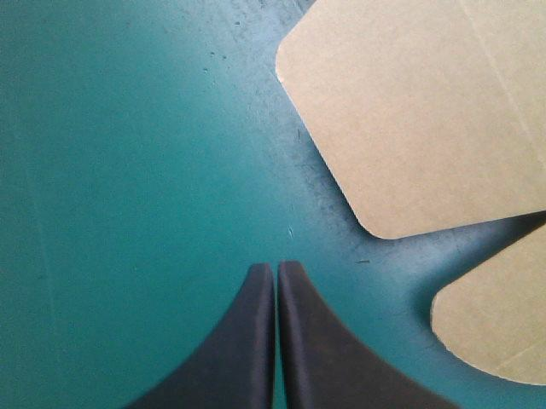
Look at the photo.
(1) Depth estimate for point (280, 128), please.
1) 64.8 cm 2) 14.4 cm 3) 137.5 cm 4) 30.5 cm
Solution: 4)
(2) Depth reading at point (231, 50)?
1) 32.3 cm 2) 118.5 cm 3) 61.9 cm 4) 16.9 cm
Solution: 1)
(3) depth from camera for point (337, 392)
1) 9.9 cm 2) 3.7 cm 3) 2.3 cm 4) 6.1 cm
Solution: 4)
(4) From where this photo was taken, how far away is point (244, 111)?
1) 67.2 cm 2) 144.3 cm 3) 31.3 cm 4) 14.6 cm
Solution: 3)
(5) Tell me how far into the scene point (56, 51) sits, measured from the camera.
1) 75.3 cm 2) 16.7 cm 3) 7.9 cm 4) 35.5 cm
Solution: 4)
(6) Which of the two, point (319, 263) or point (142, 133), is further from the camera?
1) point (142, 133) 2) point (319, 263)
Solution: 1)
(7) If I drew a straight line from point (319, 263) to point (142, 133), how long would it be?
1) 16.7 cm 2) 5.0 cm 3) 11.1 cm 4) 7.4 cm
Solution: 1)
